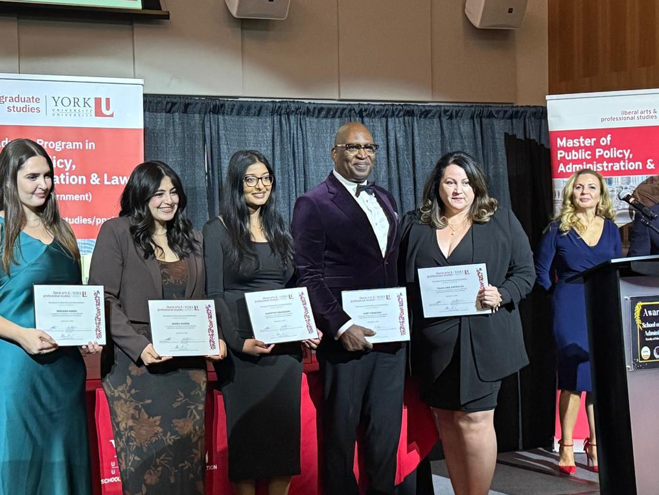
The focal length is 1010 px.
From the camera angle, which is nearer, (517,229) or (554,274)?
(517,229)

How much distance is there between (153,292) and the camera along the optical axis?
3.39 m

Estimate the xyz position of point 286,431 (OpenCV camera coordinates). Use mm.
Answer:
(-152, 653, 3601)

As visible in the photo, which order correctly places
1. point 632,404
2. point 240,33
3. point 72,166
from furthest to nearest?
point 240,33, point 72,166, point 632,404

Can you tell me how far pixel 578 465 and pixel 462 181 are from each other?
2398 millimetres

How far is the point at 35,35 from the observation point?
5618 mm

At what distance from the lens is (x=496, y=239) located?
3906 mm

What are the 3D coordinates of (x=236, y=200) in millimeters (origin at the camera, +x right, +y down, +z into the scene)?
(-327, -166, 3543)

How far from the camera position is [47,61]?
563cm

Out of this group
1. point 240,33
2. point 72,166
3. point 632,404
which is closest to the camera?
point 632,404

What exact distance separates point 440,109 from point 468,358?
10.4 feet

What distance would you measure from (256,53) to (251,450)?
11.0 ft

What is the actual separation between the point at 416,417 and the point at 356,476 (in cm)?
34

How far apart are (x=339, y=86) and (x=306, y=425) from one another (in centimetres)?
315

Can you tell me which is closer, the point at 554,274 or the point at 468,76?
the point at 554,274

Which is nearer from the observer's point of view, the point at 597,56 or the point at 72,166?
the point at 72,166

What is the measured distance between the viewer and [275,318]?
3478 mm

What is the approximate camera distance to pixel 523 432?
260 inches

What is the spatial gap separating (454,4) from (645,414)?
149 inches

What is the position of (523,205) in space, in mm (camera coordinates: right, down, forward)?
(1284, -278, 6834)

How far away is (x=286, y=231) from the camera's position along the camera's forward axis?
364 cm

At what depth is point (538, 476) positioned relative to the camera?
17.6 ft

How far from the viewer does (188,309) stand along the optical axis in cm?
334
